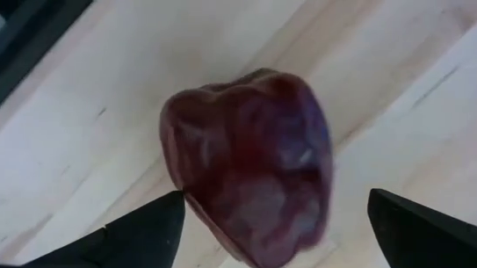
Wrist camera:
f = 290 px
fingertips—the large dark maroon fruit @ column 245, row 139 distance, in centimeters? Digits only. -> 3.2
